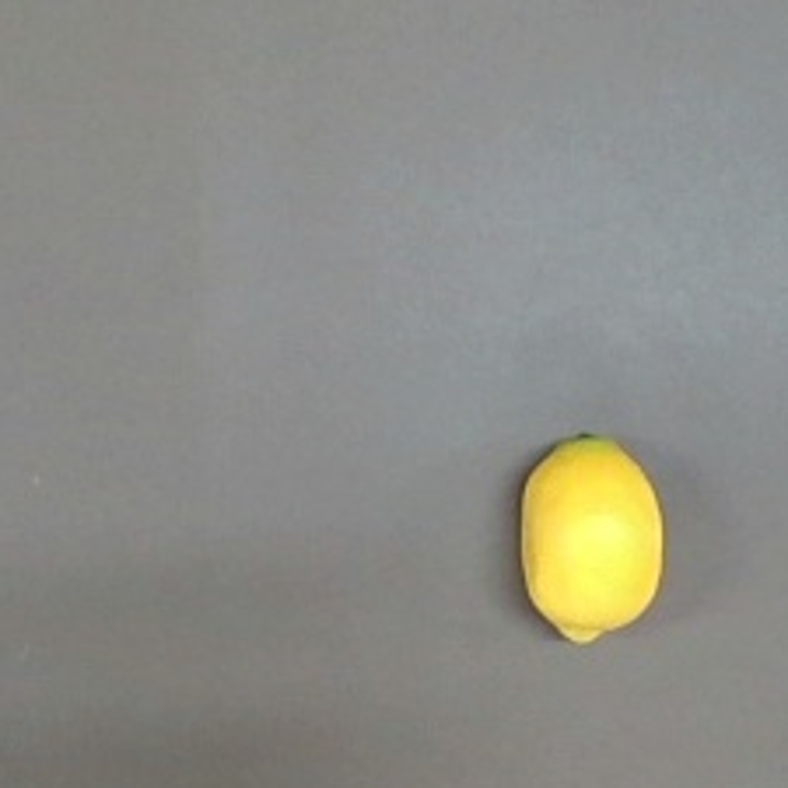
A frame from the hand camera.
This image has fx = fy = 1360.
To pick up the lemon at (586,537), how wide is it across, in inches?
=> 2.5 inches
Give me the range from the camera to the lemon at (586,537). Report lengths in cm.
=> 58.4 centimetres
